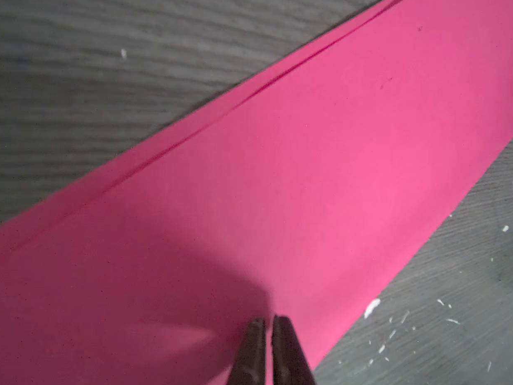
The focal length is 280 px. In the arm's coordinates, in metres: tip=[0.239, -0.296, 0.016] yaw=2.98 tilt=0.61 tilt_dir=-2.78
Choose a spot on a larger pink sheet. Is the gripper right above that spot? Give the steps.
Larger pink sheet: at (75, 325)
Spot straight below the gripper: (262, 334)
Offset right in the picture ≈ -0.051 m
Offset up in the picture ≈ 0.022 m
Picture right, in the arm's axes = (cos(yaw), sin(yaw)) = (cos(2.98), sin(2.98)) = (-0.987, 0.161)
Picture up, in the arm's axes = (-sin(yaw), cos(yaw)) = (-0.161, -0.987)
Move = offset right × picture right + offset up × picture up = -0.051 × (-0.987, 0.161) + 0.022 × (-0.161, -0.987) = (0.047, -0.030) m
Target = tip + move = (0.239, -0.296) + (0.047, -0.030) = (0.286, -0.326) m
Distance to move = √(0.047² + (-0.030)²) = 0.056 m
Lined up (within 0.02 m)? 0.056 ≥ 0.02, so no
